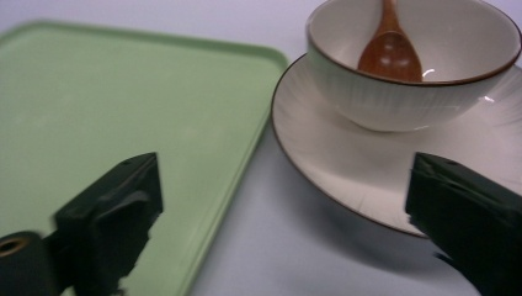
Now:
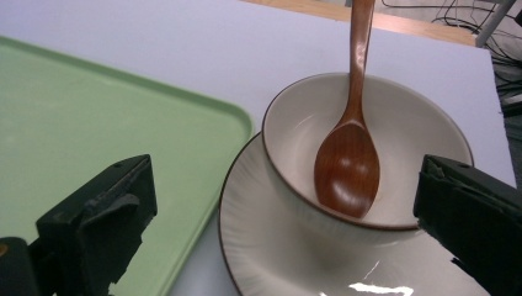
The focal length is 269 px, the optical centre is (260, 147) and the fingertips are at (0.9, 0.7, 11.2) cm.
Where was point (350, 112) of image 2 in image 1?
[386, 22]
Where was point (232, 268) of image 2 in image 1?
[294, 161]
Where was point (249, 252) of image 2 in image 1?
[304, 156]
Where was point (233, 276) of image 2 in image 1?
[297, 167]
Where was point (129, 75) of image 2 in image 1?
[163, 38]
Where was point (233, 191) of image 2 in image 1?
[281, 109]
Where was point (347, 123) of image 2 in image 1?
[384, 33]
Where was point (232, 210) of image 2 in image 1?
[284, 124]
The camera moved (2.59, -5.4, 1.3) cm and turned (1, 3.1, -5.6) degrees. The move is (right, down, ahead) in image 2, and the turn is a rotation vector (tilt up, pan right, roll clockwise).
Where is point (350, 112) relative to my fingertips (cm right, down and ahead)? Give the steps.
Match in image 1: (386, 22)
Lens distortion: small
With the camera's turn undone = (386, 22) rotated by (-1, -3.1, 5.6) degrees = (379, 42)
Disparity in y = 42 - 112 = -70 px
Pixels from centre = 42 - 147 = -105 px
Depth = (focal length * move down - pixels from centre * move ahead) / disparity = (269 * (-5.4) - (-105) * 1.3) / (-70) = (-1452.6 - (-136.5)) / (-70) = -1316.1 / (-70) = 18.8 cm
Right of the camera = (x - centre x) * depth / focal length = (350 - 260) * 18.8 / 269 = 6.3 cm
Down from the camera = (y - centre y) * depth / focal length = (112 - 147) * 18.8 / 269 = -2.4 cm
Offset = (right, down, depth) - fingertips = (6.3, -2.4, 18.8) - (0.9, 0.7, 11.2) = (5.4, -3.1, 7.6) cm
Between the fingers? no
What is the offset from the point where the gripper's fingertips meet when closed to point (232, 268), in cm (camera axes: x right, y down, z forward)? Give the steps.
Match in image 1: (294, 161)
Lens distortion: small
With the camera's turn undone = (294, 161) rotated by (-1, -3.1, 5.6) degrees = (278, 168)
Disparity in y = 168 - 268 = -100 px
Pixels from centre = 168 - 147 = 21 px
Depth = (focal length * move down - pixels from centre * move ahead) / disparity = (269 * (-5.4) - 21 * 1.3) / (-100) = (-1452.6 - 27.3) / (-100) = -1479.9 / (-100) = 14.8 cm
Right of the camera = (x - centre x) * depth / focal length = (232 - 260) * 14.8 / 269 = -1.5 cm
Down from the camera = (y - centre y) * depth / focal length = (268 - 147) * 14.8 / 269 = 6.7 cm
Offset = (right, down, depth) - fingertips = (-1.5, 6.7, 14.8) - (0.9, 0.7, 11.2) = (-2.4, 6.0, 3.6) cm
Between the fingers? no
